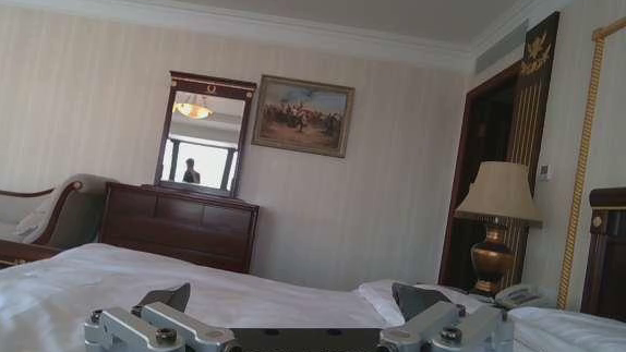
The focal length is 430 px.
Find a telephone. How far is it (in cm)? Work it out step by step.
Pixel: (520, 294)
Endpoints: (495, 297), (538, 294)
Apparent size = sqrt((538 - 495)^2 + (297 - 294)^2) = 43 px
Physical size ≈ 19.8 cm
Depth = focal length * physical size / apparent size = 430 * 19.8 / 43 = 198.0 cm
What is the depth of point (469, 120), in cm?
347.0
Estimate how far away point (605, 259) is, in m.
1.72
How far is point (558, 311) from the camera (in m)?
1.52
